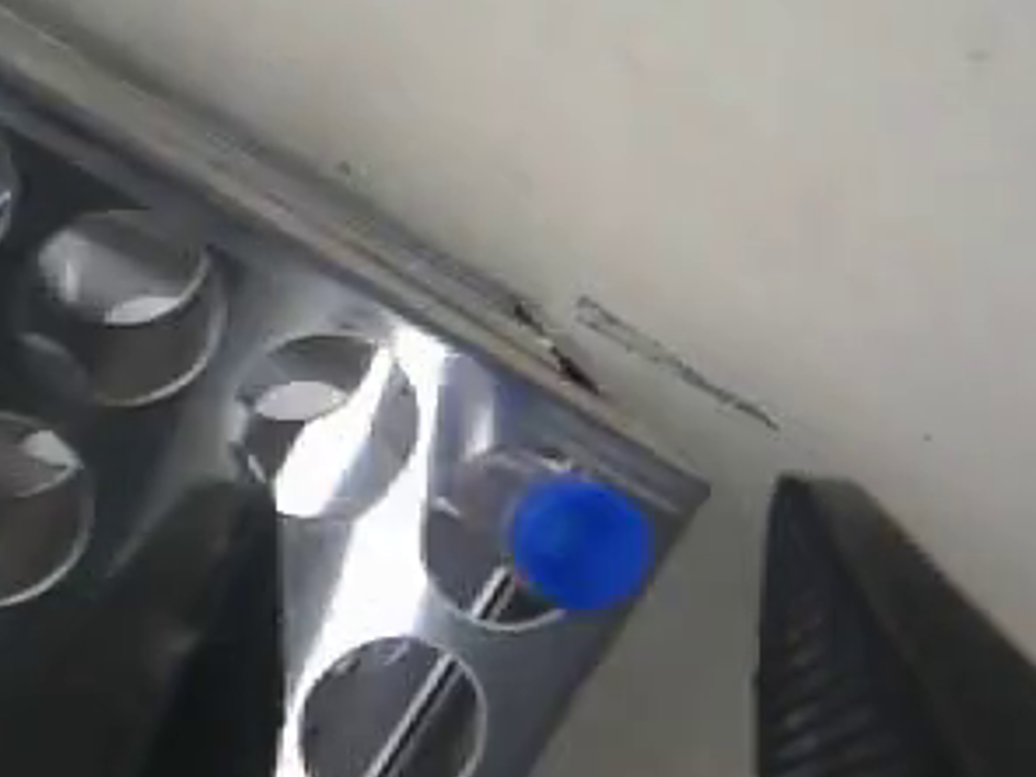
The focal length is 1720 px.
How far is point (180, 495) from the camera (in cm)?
19.0
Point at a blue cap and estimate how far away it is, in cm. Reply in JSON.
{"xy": [579, 530], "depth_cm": 16.5}
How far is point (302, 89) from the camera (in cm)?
27.6
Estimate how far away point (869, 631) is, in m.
0.09
